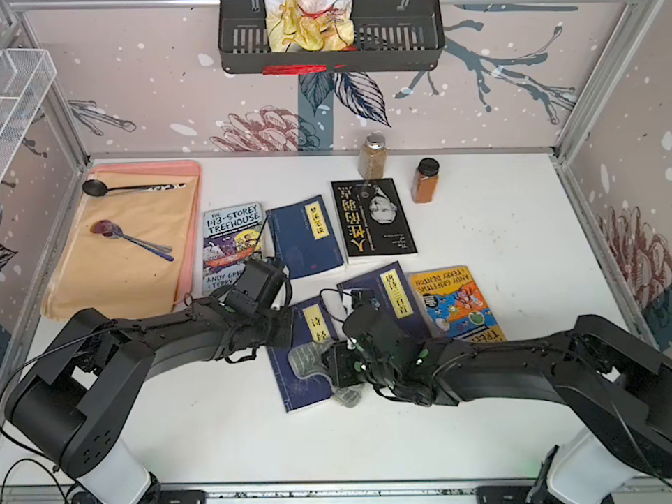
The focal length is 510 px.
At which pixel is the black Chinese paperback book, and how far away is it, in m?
(373, 221), 1.087 m
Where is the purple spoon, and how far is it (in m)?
(105, 227), 1.082 m
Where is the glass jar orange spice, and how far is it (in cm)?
(425, 180), 108.1 cm
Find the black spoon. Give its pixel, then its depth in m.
(94, 187), 1.142 m
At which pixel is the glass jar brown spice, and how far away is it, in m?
(374, 151), 1.119 m
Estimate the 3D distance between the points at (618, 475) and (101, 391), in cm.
53.4
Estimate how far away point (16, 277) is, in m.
1.024
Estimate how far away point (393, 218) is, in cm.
109.5
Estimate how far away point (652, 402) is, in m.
0.468
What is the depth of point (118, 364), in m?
0.472
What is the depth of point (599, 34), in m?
1.060
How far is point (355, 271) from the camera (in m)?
1.018
